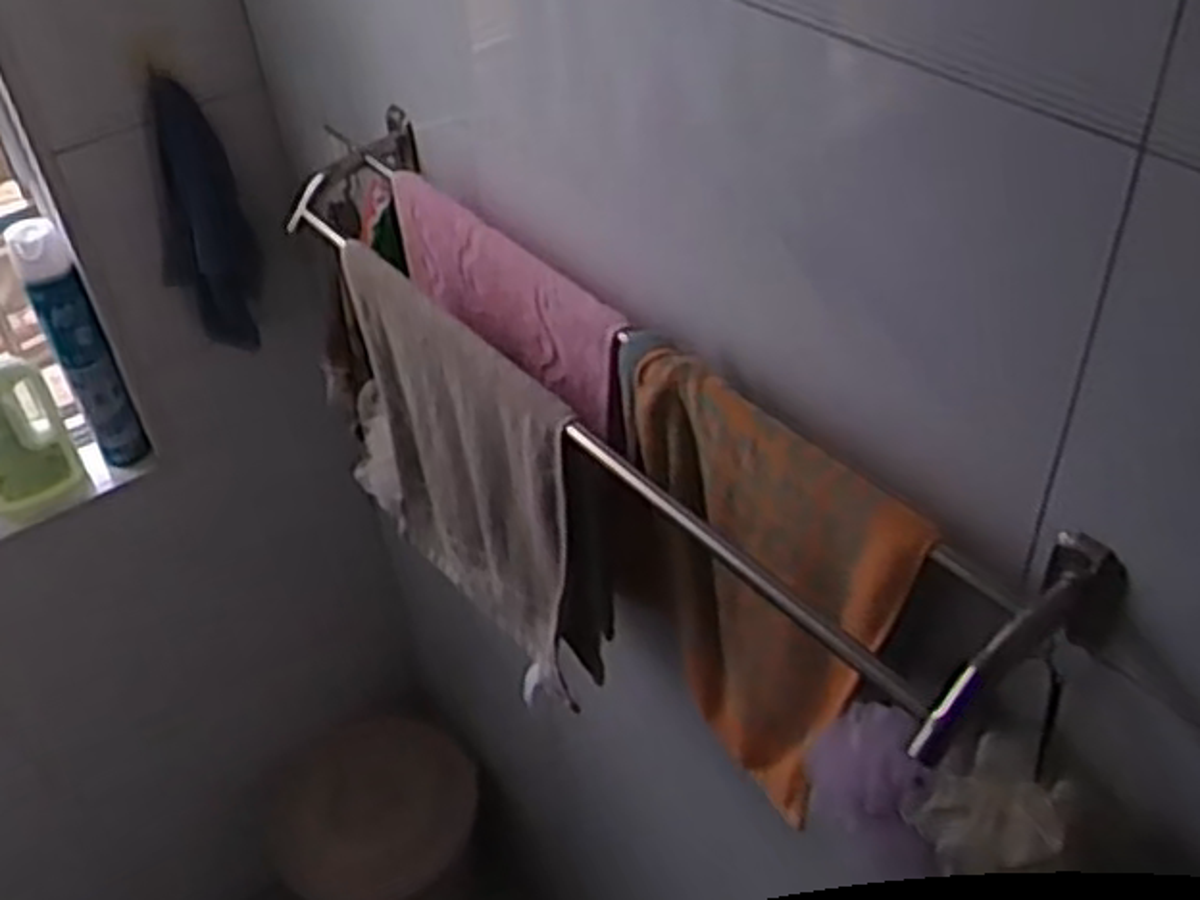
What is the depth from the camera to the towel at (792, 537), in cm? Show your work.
Edge pixels: (618, 360), (920, 571)
True size across the view: about 27.2 cm
Size in the image = sqrt((920 - 618)^2 + (571 - 360)^2) = 368 px
Focal length: about 1150 px
Distance = focal length * true size / size in the image = 1150 * 27.2 / 368 = 85.0 cm
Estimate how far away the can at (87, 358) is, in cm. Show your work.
Edge pixels: (21, 220), (138, 466)
True size across the view: about 34.3 cm
Size in the image = sqrt((138 - 21)^2 + (466 - 220)^2) = 272 px
Distance = focal length * true size / size in the image = 1150 * 34.3 / 272 = 145.0 cm
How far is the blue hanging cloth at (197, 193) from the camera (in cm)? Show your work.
Edge pixels: (185, 86), (210, 338)
True size across the view: about 29.9 cm
Size in the image = sqrt((210 - 185)^2 + (338 - 86)^2) = 253 px
Distance = focal length * true size / size in the image = 1150 * 29.9 / 253 = 135.9 cm
